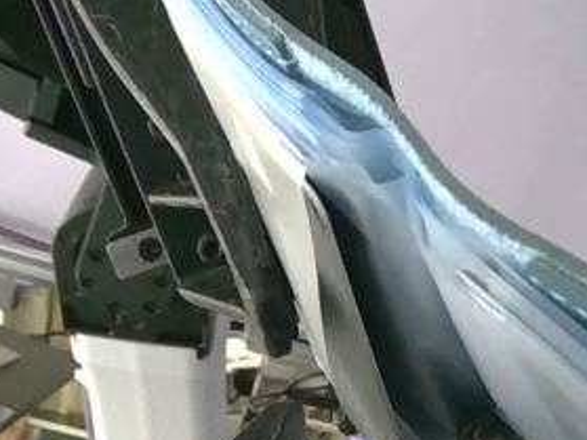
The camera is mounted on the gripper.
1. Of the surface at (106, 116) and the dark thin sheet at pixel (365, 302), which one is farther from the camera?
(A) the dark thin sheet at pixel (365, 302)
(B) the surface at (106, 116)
B
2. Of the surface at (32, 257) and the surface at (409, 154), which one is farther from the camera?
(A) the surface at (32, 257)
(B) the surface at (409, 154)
A
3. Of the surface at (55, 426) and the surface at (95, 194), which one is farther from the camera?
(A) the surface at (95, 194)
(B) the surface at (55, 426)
B
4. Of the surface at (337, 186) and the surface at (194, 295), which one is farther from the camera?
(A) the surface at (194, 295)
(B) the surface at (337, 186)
A
